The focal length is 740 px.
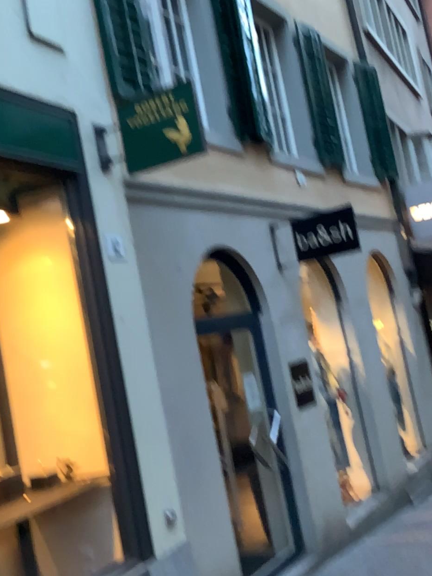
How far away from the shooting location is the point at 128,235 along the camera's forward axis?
478 centimetres

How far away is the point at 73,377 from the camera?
4443mm

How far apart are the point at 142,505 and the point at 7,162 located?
6.86ft

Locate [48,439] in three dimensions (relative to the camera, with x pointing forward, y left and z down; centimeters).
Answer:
(447, 100, 91)

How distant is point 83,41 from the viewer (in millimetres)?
4676

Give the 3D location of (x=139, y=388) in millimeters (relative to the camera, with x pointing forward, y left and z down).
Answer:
(4550, 470, 610)

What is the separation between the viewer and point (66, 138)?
4.34 metres

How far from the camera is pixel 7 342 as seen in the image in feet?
15.0

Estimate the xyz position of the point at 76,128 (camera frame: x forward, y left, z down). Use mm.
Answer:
(4445, 841, -965)

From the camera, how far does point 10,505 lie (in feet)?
12.9

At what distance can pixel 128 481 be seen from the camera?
4332 mm

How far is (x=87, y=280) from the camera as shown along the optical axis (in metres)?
4.42

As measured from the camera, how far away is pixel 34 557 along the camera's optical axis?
14.7 ft

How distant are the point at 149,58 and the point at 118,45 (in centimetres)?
21
